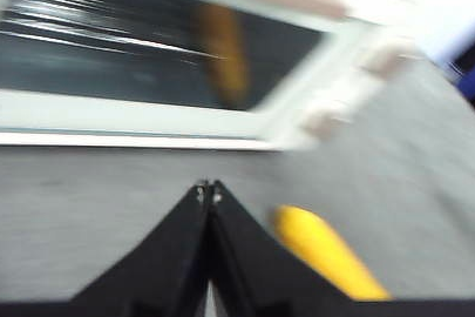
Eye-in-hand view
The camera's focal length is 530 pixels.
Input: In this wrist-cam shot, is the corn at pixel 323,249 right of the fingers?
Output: Yes
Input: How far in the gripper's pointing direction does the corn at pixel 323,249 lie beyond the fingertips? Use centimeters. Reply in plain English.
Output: Roughly 23.3 centimeters.
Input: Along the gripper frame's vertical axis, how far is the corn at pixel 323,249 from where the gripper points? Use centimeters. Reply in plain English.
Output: It's 18.3 centimeters down.
